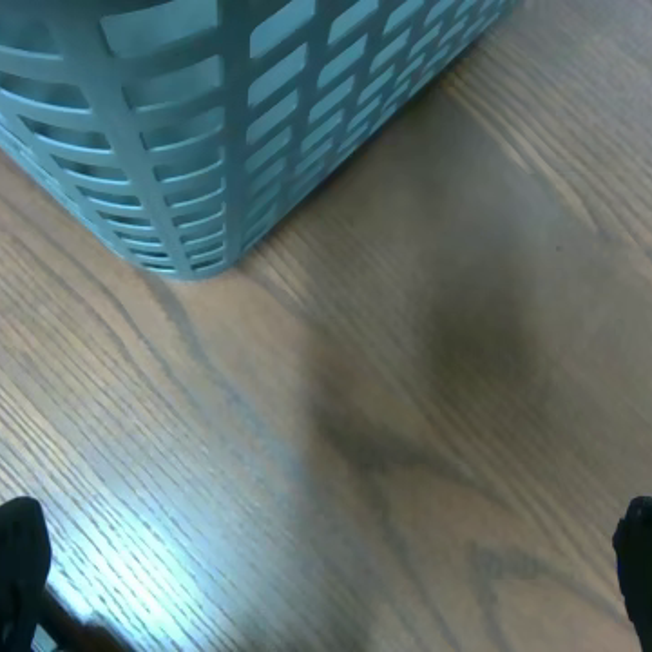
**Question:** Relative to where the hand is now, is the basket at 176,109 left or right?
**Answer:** left

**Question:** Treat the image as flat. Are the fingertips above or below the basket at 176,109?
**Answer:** below

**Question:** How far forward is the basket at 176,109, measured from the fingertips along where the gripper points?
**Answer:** 3.8 inches

